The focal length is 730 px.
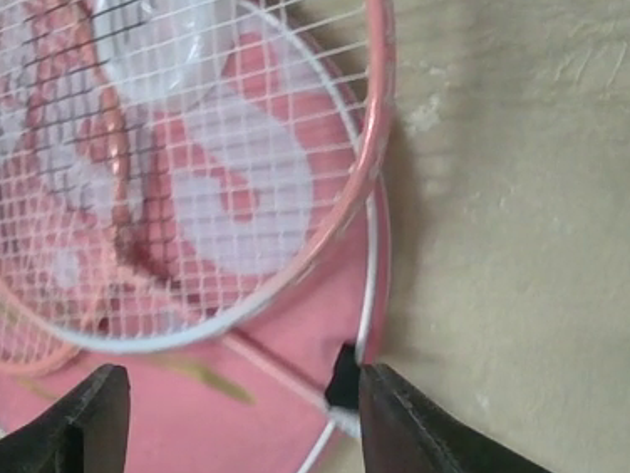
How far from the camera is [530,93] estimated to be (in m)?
0.228

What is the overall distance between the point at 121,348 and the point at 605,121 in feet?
0.626

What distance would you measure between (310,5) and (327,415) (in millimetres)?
145

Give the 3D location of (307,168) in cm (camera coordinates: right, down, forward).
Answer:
(-0.3, -2.2, 24.9)

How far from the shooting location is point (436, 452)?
95 millimetres

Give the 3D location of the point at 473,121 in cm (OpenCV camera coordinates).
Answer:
(4.9, -3.6, 23.8)

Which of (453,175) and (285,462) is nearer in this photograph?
(453,175)

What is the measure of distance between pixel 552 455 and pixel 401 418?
0.138 metres

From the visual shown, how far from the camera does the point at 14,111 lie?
33.7 cm

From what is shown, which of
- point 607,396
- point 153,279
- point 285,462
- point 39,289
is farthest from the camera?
point 39,289

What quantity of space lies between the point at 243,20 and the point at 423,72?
6.5 cm

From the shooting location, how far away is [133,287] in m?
0.296

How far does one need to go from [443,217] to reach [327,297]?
1.82 inches

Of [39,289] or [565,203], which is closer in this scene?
[565,203]

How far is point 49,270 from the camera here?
329 millimetres

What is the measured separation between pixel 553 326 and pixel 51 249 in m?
0.220

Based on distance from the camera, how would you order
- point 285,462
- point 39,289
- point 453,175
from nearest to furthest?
point 453,175 < point 285,462 < point 39,289

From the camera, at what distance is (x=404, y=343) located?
252 millimetres

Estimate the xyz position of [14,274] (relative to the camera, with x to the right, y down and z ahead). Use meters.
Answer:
(-0.144, 0.018, 0.336)

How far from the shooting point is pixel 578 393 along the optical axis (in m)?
0.222

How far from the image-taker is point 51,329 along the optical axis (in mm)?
311

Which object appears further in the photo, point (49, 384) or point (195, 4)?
point (49, 384)

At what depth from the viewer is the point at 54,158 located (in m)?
0.324
